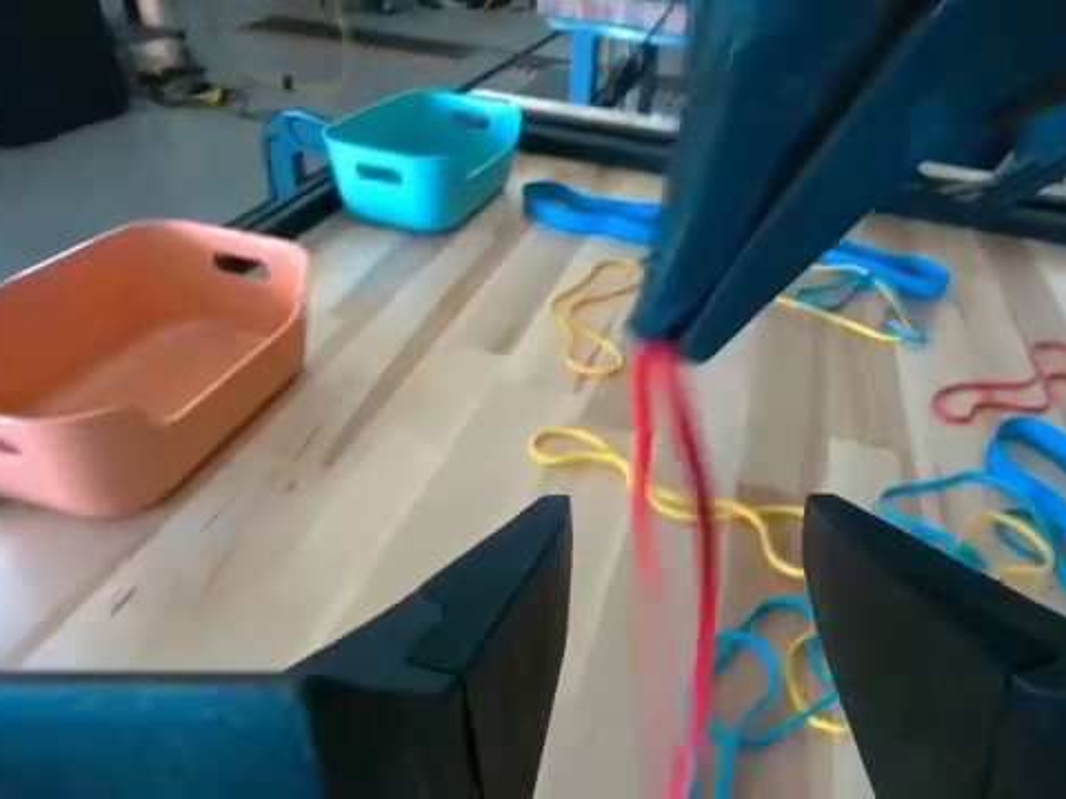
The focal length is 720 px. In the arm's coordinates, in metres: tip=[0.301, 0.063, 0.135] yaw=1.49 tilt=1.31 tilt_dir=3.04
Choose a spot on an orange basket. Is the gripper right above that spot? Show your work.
Orange basket: at (96, 369)
Where the gripper would land: (697, 530)
Offset right in the picture: about -0.261 m
Offset up in the picture: about 0.212 m
Picture right, in the arm's axes = (cos(yaw), sin(yaw)) = (cos(1.49), sin(1.49)) = (0.081, 0.997)
Picture up, in the arm's axes = (-sin(yaw), cos(yaw)) = (-0.997, 0.081)
Move = offset right * picture right + offset up * picture up = -0.261 * (0.081, 0.997) + 0.212 * (-0.997, 0.081) = (-0.233, -0.243) m
New position = tip + move = (0.301, 0.063) + (-0.233, -0.243) = (0.068, -0.180) m
Length of the move = sqrt((-0.233)^2 + (-0.243)^2) = 0.337 m
Lined up (within 0.02 m)? 0.337 >= 0.02, so no
